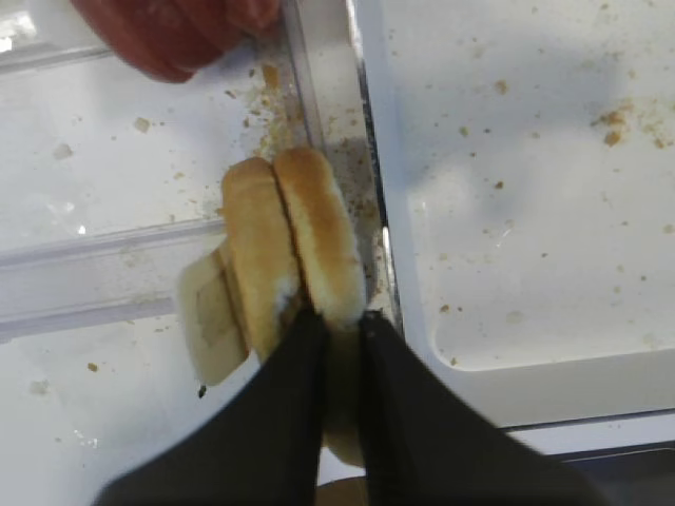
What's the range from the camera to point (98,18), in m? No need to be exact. 0.13 metres
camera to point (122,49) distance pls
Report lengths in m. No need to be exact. 0.13 metres
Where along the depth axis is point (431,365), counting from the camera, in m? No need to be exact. 0.21 metres
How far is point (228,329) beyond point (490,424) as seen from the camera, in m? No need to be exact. 0.09 metres
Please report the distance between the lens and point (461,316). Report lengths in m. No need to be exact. 0.21 metres
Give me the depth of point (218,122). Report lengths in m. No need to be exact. 0.19 metres
